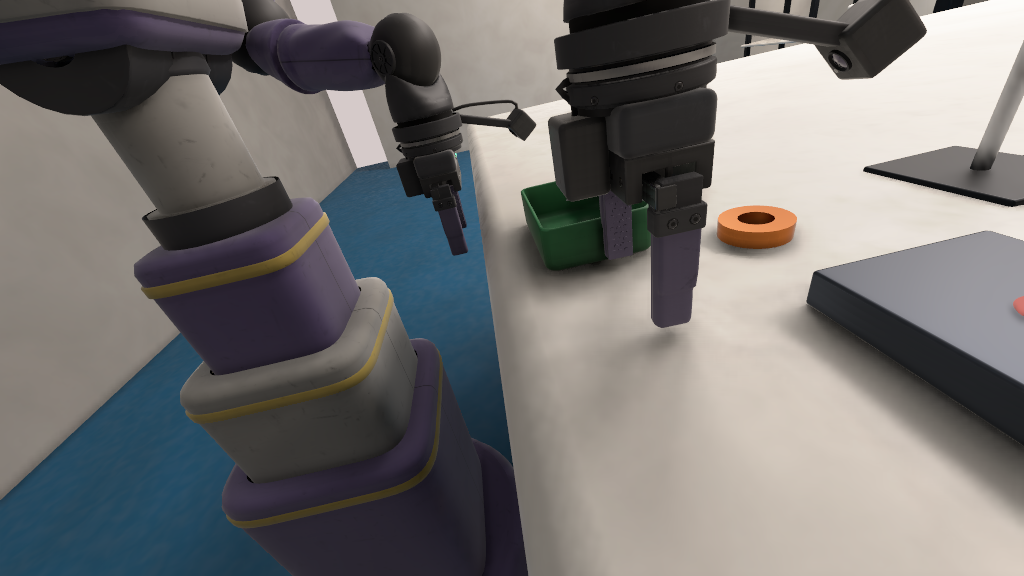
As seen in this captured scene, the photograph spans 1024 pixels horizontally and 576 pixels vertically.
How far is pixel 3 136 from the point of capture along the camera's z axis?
1.45 metres

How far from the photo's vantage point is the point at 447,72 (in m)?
4.51

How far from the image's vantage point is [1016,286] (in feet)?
0.49

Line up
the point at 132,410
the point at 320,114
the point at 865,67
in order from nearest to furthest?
1. the point at 865,67
2. the point at 132,410
3. the point at 320,114

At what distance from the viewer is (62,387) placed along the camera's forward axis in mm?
1452

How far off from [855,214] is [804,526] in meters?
0.24

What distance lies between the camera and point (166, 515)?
1046 millimetres

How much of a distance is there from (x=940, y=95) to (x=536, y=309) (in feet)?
1.97

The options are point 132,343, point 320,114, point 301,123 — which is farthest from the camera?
point 320,114

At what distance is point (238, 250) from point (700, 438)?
381mm

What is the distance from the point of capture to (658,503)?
12.7cm

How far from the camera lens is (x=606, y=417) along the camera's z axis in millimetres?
160

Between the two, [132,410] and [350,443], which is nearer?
[350,443]

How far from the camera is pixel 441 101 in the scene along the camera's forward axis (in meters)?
0.36

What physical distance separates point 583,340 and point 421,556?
1.583 feet

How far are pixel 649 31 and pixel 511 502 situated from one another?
0.74 meters

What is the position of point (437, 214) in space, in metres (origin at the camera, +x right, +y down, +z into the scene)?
(-0.571, -0.563, 2.882)

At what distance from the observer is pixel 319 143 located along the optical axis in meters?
4.38

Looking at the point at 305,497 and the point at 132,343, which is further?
the point at 132,343

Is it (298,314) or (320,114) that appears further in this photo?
(320,114)

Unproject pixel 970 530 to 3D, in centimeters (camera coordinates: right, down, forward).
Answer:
(12.8, 6.8, 10.5)

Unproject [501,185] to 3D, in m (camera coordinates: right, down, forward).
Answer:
(-0.014, -0.135, 0.497)

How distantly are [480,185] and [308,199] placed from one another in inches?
8.85
